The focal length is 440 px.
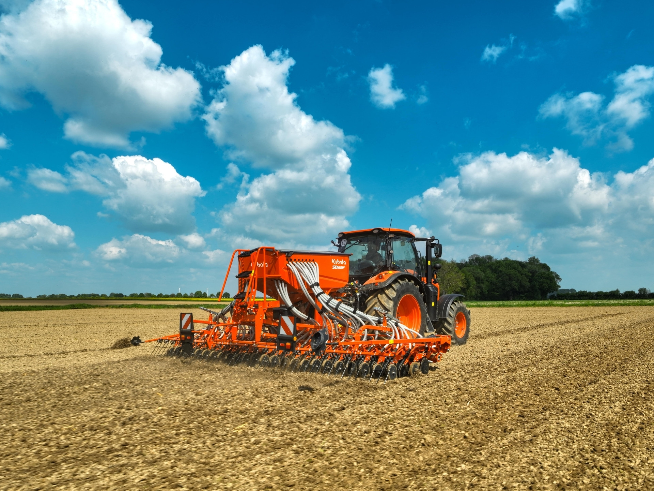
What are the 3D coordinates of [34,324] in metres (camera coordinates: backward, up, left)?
(-16.95, -3.07, 11.35)

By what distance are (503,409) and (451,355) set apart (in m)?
4.01

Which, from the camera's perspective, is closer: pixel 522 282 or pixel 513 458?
pixel 513 458

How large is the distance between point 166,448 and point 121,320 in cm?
1800

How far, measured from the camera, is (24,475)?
2939 millimetres

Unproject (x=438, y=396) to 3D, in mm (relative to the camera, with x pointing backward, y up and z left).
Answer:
(-5027, -1738, -1288)

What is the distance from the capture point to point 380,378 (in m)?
5.87

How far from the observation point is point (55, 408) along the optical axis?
4.48 m

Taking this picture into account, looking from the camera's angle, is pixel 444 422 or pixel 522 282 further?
pixel 522 282

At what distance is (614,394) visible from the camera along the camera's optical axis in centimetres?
515

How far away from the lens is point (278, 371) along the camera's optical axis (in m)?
6.15

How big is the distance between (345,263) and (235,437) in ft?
14.5

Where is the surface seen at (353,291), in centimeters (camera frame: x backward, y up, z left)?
(-750, -79, -45)

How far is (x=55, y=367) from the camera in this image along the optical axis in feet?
22.7

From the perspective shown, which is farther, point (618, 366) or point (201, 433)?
point (618, 366)

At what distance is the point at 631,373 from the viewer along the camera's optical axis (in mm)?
6426

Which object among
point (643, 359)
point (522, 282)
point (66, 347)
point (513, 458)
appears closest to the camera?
point (513, 458)

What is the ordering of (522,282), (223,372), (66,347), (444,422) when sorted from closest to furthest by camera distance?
(444,422) → (223,372) → (66,347) → (522,282)

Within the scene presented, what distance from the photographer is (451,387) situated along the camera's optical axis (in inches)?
216

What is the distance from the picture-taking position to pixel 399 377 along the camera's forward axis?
6043 millimetres

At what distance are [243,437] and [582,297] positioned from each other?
2616 inches

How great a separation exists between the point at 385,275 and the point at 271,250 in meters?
2.05

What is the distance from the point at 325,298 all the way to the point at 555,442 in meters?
3.85
